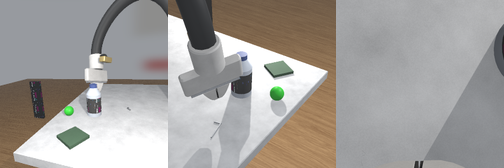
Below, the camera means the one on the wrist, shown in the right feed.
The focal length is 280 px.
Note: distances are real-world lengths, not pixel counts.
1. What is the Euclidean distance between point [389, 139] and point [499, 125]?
That's roughly 8.2cm.
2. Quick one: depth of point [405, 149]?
Approximately 19.9cm.
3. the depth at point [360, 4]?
I'd estimate 19.8cm.
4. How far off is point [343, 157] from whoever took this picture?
Close to 19.4cm.
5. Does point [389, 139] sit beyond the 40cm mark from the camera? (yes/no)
no
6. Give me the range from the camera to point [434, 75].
Maybe 20.3cm.
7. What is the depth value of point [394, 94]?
Roughly 19.9cm from the viewpoint.
